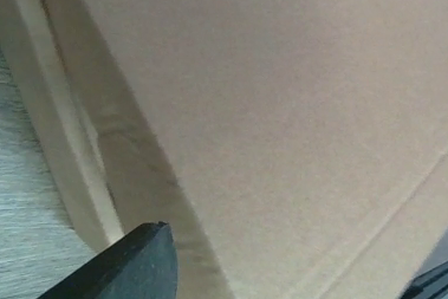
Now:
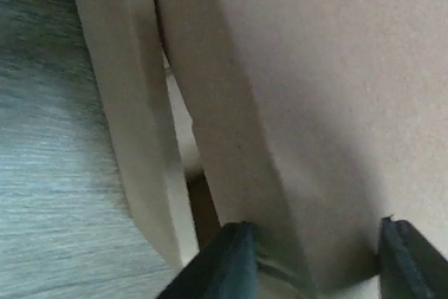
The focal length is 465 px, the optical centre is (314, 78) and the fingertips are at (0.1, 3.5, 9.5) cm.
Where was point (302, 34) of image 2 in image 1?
[173, 45]
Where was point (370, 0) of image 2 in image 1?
[233, 15]
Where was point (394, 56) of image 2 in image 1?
[262, 55]
